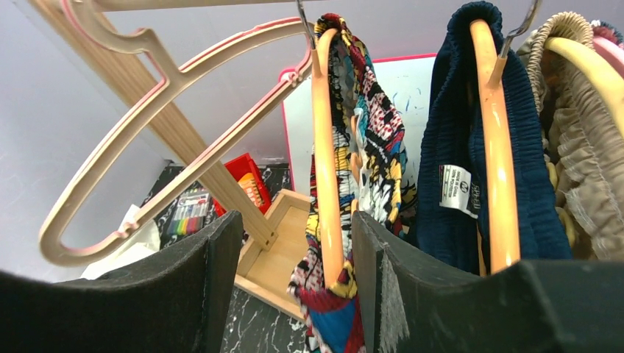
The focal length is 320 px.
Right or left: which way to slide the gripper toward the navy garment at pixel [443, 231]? Right.
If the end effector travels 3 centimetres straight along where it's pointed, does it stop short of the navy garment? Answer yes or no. Yes.
